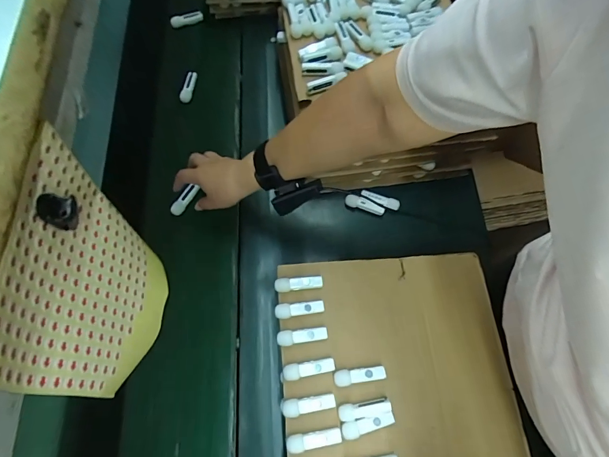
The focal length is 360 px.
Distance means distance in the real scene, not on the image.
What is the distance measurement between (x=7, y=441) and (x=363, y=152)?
1.116 ft

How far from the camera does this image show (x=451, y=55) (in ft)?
0.814

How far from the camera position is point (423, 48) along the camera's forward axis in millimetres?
270

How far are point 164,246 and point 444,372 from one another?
1.485ft

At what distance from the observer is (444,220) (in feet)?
1.916

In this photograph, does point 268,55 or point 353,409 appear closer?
point 353,409

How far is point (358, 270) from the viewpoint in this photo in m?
0.506

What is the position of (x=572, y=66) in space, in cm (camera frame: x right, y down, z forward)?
(14.1, -8.5, 18.8)

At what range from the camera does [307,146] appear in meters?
0.391

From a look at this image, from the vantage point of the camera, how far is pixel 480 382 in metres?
0.476

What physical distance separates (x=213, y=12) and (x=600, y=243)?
2.536 feet

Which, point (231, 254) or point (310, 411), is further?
point (231, 254)

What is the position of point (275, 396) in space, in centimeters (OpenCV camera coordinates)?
(-4.1, 23.8, 50.7)

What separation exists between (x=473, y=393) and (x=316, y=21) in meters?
0.601

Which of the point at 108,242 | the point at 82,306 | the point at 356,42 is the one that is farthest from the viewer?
the point at 356,42

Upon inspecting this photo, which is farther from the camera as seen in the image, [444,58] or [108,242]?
[444,58]

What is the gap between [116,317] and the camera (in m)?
0.185

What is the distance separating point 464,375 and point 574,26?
43.2cm

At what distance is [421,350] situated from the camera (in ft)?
1.593

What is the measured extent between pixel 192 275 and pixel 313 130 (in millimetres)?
336

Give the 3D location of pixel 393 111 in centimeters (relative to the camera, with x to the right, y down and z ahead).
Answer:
(8.1, -10.7, 32.6)

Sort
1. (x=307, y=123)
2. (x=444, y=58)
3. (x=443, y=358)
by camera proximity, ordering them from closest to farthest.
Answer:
(x=444, y=58) < (x=307, y=123) < (x=443, y=358)

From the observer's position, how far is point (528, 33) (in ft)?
0.642
